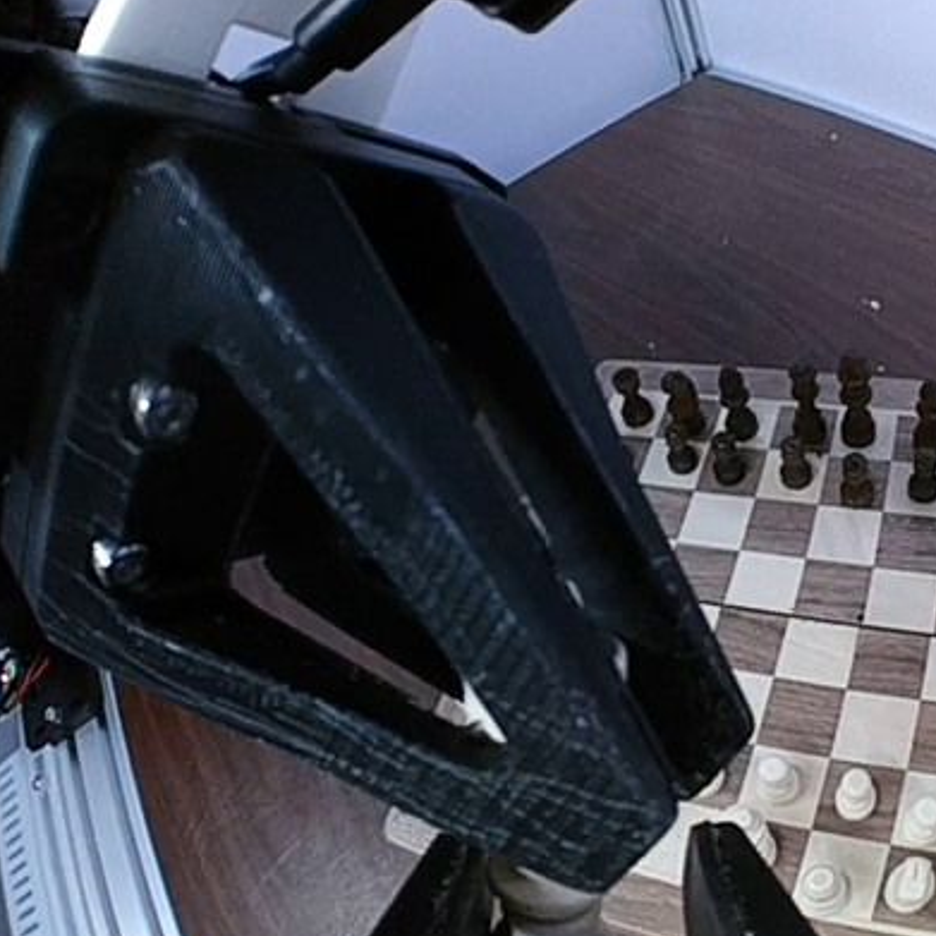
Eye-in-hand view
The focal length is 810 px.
how far is the hand from the board at (x=934, y=649) at the finger tips
In centimeters, please. Roughly is fine.

25 cm

how far is the hand from the small cream pawn at (x=855, y=795) at the finger tips
In centimeters, please. Roughly is fine.

21 cm

